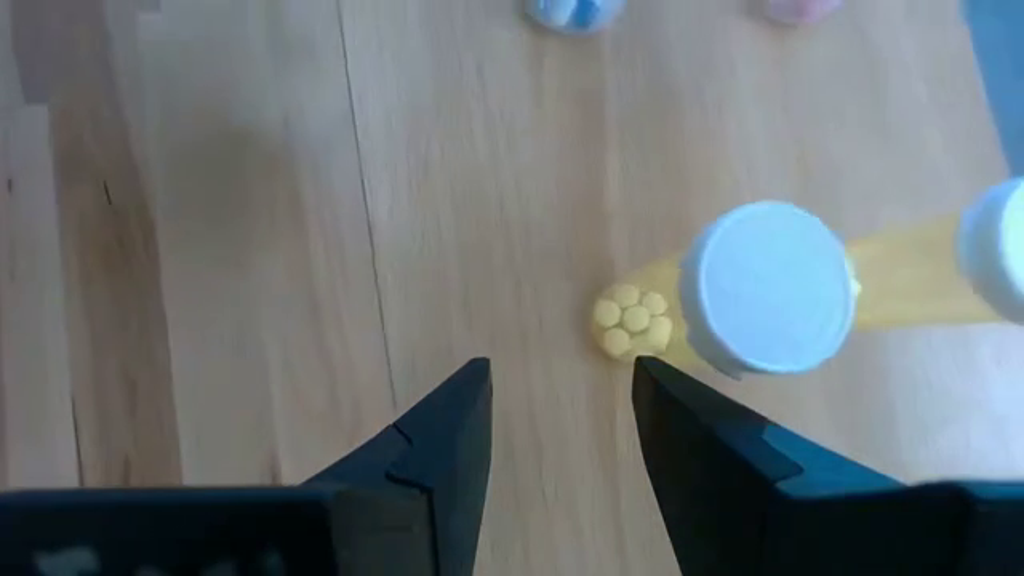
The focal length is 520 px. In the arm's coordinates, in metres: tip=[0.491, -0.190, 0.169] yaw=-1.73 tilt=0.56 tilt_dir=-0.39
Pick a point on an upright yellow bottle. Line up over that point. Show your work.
Upright yellow bottle: pixel (768, 292)
Where the gripper would land: (552, 378)
Error right in the image ~ 0.021 m
Error up in the image ~ 0.012 m
Image right, in the arm's axes = (cos(yaw), sin(yaw)) = (cos(-1.73), sin(-1.73)) = (-0.159, -0.987)
Image up, in the arm's axes = (-sin(yaw), cos(yaw)) = (0.987, -0.159)
Move = error right * image right + error up * image up = 0.021 * (-0.159, -0.987) + 0.012 * (0.987, -0.159) = (0.009, -0.023) m
New position = tip + move = (0.491, -0.190) + (0.009, -0.023) = (0.500, -0.213) m
Distance to move = sqrt(0.009**2 + (-0.023)**2) = 0.025 m
Lined up already (within 0.02 m)? 0.025 >= 0.02, so no
